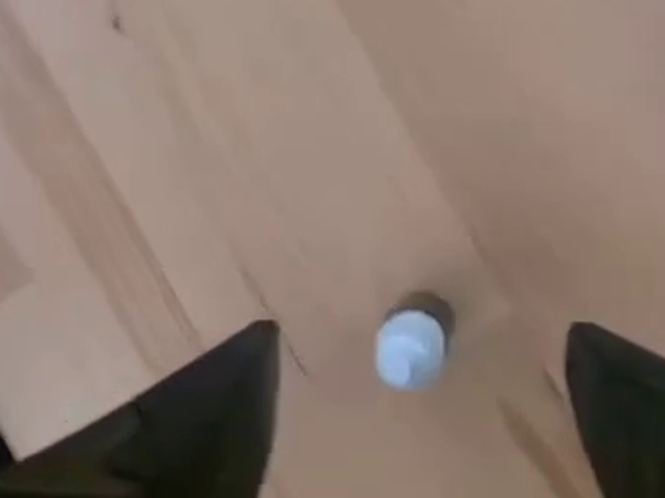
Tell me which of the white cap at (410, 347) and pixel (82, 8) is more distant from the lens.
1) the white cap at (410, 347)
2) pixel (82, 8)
2

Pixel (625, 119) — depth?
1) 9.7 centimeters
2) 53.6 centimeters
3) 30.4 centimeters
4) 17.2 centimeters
4

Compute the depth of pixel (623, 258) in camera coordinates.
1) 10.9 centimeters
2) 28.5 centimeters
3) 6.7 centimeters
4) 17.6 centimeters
4

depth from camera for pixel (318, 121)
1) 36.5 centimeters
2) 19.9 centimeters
2

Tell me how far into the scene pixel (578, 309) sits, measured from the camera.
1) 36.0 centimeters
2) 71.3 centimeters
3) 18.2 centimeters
3

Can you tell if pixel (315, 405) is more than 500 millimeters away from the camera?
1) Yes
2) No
2

